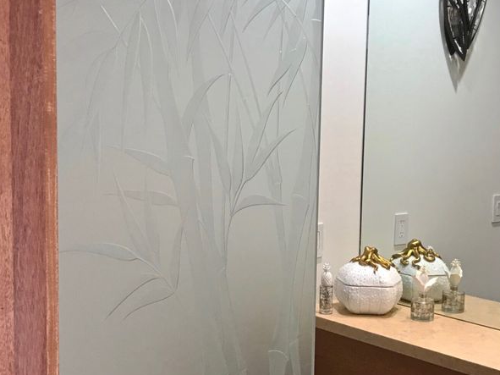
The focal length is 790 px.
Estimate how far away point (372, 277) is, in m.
2.59
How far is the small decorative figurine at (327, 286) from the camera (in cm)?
267.8
